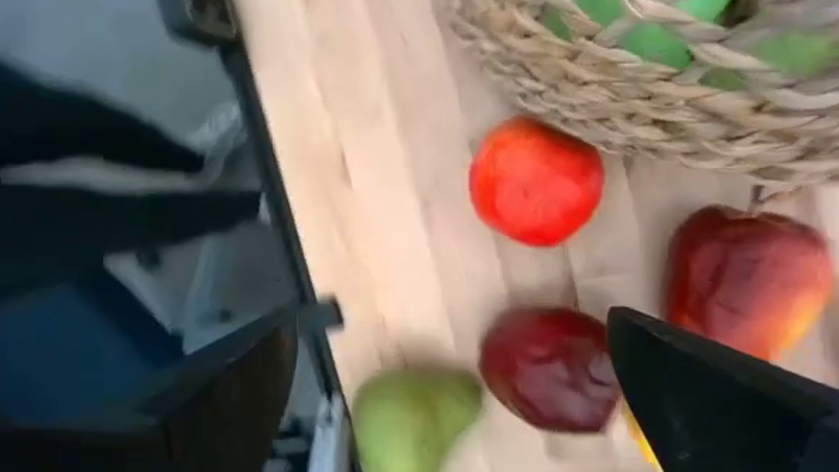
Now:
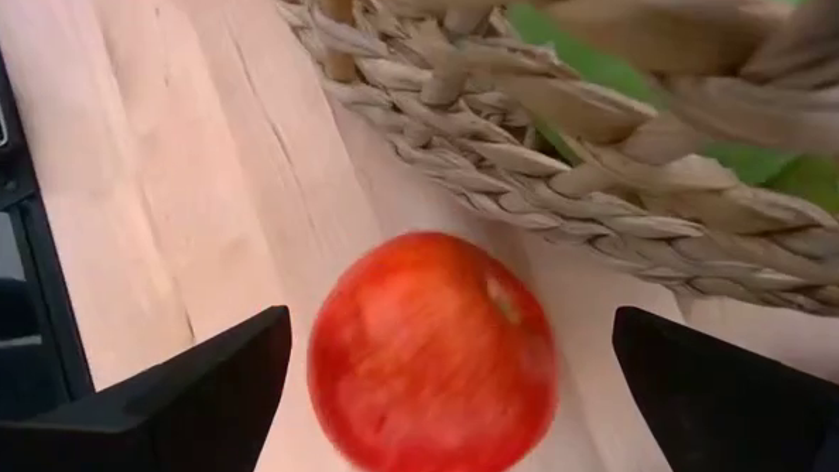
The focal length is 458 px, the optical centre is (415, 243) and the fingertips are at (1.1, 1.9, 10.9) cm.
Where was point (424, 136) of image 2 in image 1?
[504, 59]
